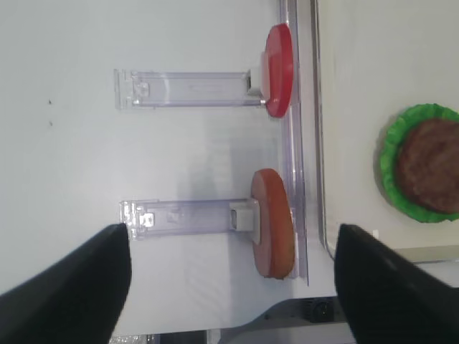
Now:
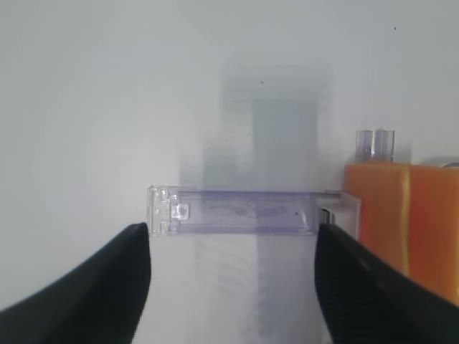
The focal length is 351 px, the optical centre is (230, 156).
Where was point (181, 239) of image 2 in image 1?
out of view
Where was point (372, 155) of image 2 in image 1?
out of view
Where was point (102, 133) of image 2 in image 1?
out of view
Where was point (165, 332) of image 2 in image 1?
[128, 51]
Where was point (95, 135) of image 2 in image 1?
out of view
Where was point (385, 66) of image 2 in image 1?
out of view
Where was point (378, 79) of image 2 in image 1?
out of view
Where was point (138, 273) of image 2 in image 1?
on the gripper
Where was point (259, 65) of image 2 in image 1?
out of view
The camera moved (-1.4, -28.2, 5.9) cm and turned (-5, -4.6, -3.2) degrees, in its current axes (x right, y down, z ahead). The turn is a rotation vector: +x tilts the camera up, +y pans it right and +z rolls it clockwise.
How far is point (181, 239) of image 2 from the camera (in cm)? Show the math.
In image 1: out of view, so can't triangulate
Estimated depth ≈ 28.3 cm
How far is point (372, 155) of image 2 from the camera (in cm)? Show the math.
In image 1: out of view, so can't triangulate
Estimated depth ≈ 28.2 cm
